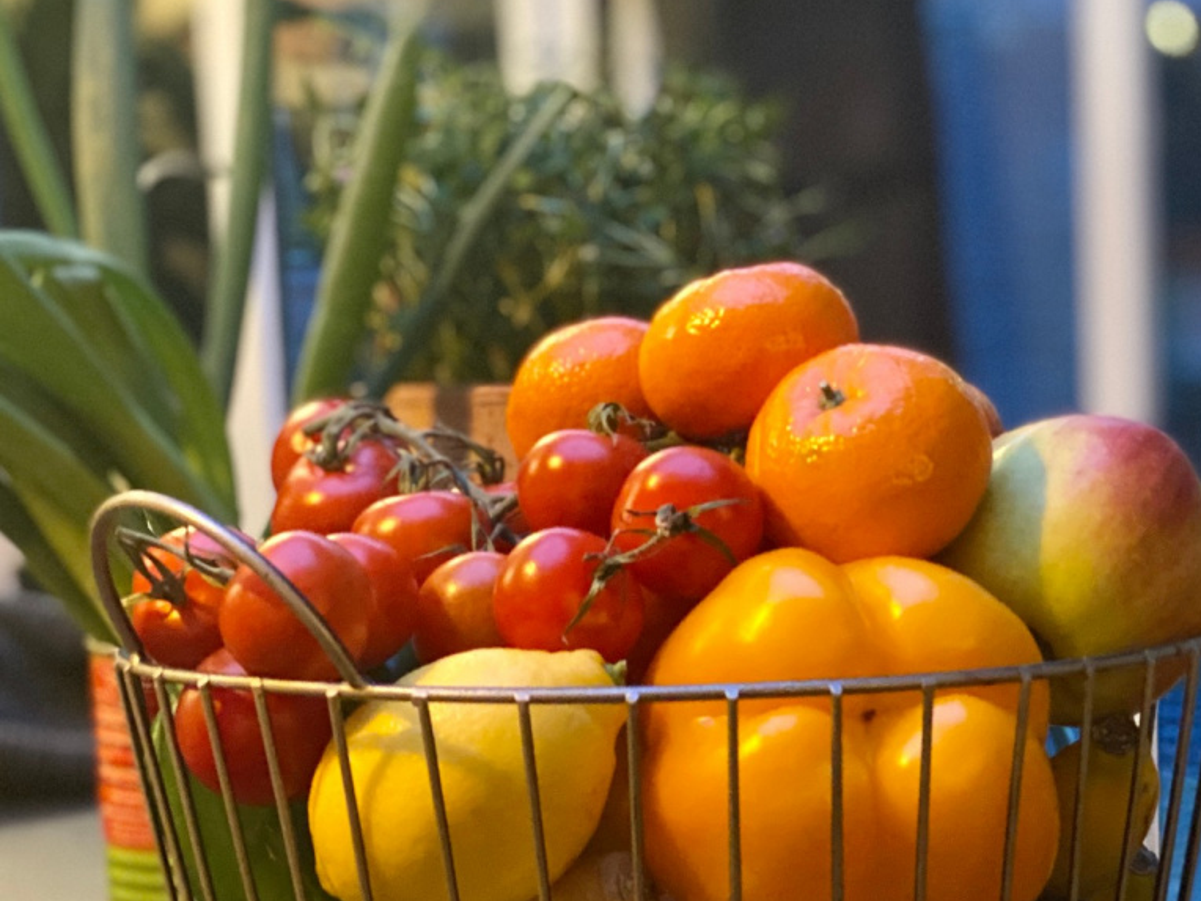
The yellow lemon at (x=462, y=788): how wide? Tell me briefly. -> The yellow lemon at (x=462, y=788): about 58 millimetres.
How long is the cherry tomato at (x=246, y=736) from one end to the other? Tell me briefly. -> About 36 millimetres, I think.
